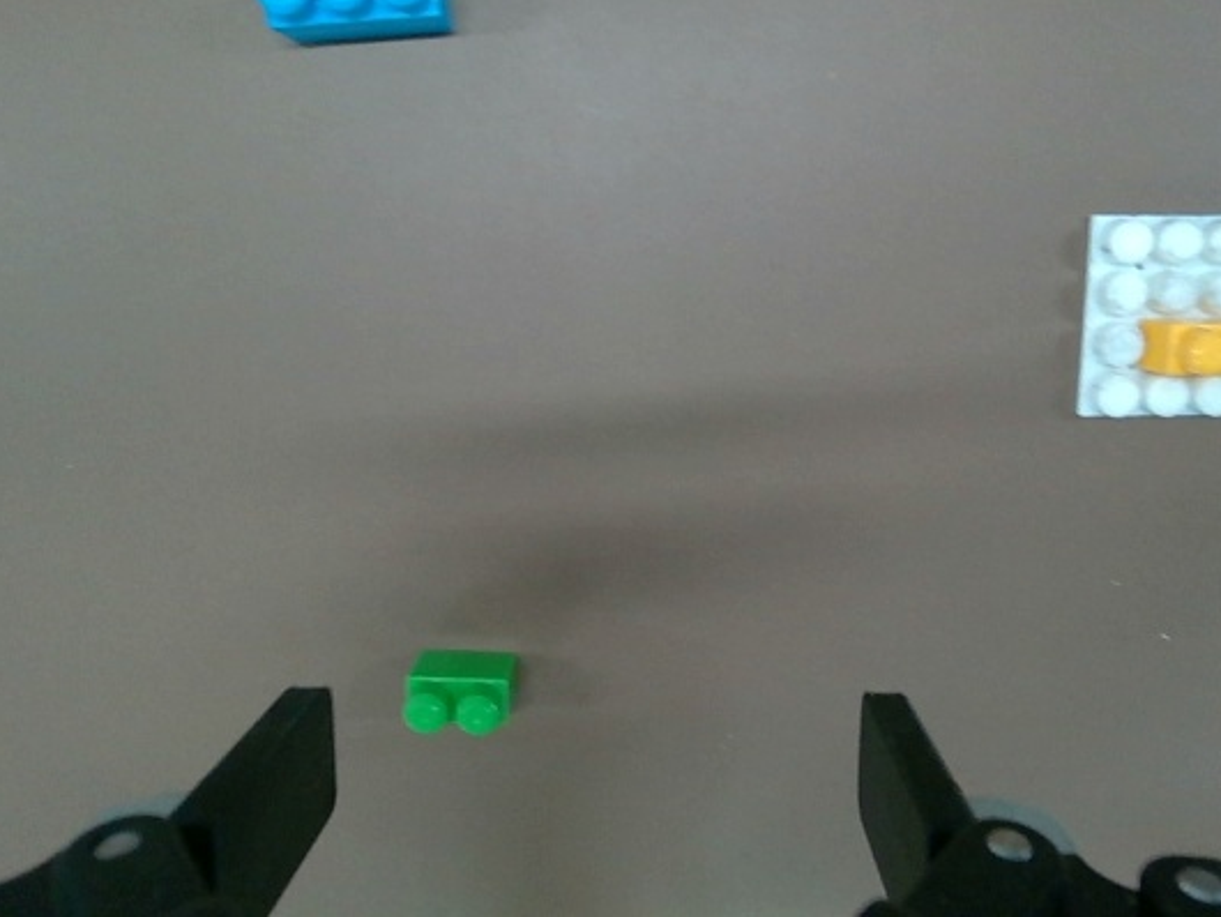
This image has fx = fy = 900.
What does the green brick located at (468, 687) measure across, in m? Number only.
0.065
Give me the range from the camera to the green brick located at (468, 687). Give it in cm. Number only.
54.9
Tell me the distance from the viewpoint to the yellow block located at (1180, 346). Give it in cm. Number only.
53.8
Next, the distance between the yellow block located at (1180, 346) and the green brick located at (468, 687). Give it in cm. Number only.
48.2
